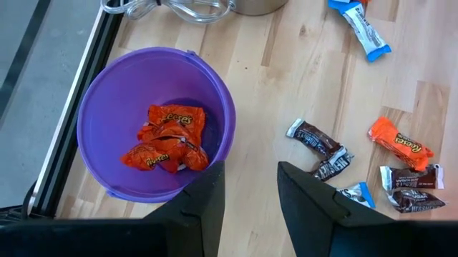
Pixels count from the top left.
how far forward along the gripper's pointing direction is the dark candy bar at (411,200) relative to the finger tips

roughly 14.1 cm

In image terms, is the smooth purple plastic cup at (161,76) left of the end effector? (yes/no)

yes

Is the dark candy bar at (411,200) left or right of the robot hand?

right

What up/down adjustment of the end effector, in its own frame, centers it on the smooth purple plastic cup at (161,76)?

up: 2.3 cm

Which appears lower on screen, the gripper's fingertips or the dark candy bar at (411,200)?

the dark candy bar at (411,200)

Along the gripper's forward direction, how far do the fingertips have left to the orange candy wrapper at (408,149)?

roughly 16.8 cm

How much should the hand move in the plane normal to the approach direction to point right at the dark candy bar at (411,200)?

right: 21.2 cm, then down: 12.3 cm

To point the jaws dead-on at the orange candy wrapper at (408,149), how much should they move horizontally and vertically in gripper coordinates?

right: 21.3 cm, then down: 6.6 cm

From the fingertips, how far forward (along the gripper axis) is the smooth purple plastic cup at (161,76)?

roughly 17.9 cm

